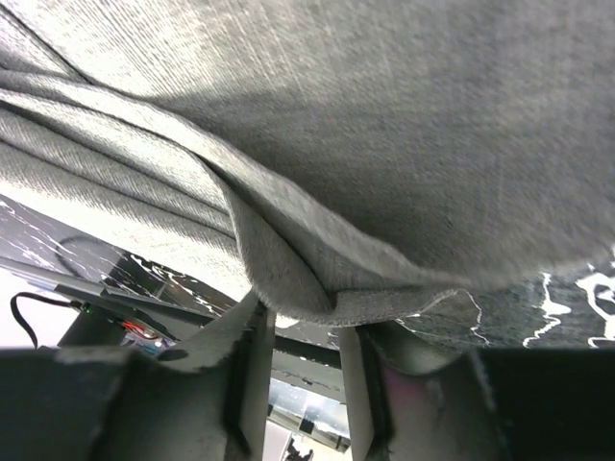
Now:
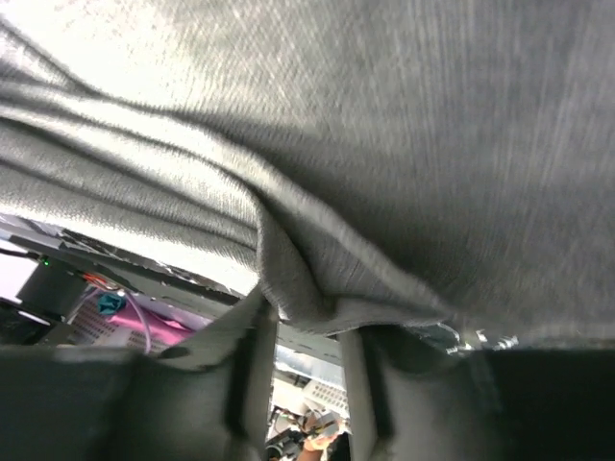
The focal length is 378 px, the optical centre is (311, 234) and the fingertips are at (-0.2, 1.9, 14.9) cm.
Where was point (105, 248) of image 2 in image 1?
[145, 288]
